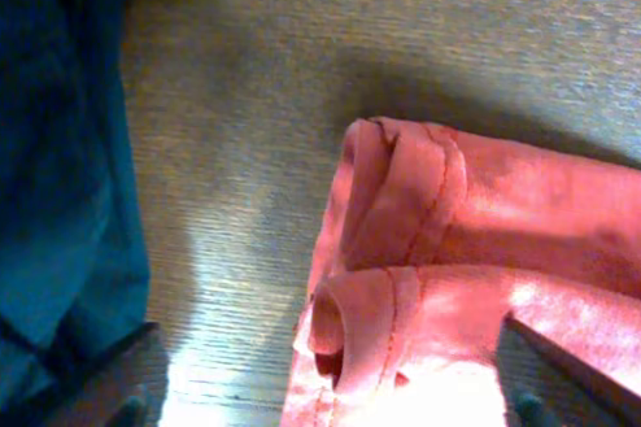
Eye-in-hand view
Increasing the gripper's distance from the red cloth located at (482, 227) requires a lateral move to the left.
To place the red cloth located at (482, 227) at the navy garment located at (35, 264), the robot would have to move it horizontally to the left in the image.
